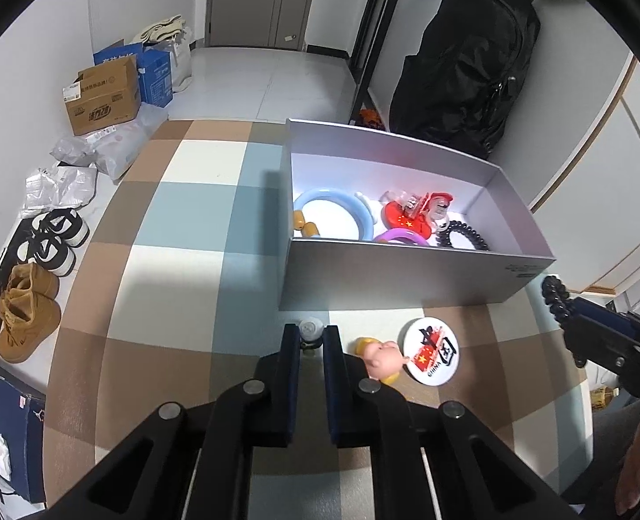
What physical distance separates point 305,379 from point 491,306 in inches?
6.02

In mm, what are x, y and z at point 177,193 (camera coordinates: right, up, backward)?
(-105, 50, -178)

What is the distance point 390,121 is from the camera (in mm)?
585

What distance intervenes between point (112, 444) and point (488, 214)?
1.012ft

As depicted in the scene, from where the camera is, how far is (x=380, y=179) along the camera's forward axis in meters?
0.196

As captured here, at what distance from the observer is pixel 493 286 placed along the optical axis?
0.506 ft

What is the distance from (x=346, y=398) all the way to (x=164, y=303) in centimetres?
11.3

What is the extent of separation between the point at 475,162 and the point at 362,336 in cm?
16.2

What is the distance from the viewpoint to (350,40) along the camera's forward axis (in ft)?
5.631

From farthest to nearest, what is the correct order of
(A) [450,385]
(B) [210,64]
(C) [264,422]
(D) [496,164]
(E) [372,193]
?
(B) [210,64] → (D) [496,164] → (E) [372,193] → (A) [450,385] → (C) [264,422]

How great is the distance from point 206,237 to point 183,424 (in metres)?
0.126

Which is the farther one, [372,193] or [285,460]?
[372,193]

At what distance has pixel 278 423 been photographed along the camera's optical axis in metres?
0.065

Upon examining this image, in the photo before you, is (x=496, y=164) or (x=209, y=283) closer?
(x=209, y=283)

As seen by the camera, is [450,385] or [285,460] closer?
[285,460]

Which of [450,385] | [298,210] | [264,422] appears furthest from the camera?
[298,210]

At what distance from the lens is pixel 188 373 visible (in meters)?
0.116

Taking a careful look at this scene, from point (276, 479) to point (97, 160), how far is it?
97.9cm

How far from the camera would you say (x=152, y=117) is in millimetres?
777

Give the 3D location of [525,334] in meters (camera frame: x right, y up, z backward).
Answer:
(0.171, -0.059, -0.172)

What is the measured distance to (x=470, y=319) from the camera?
170mm

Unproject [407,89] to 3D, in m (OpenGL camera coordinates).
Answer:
(0.195, 0.375, -0.492)

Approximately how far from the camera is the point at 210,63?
138.1 cm
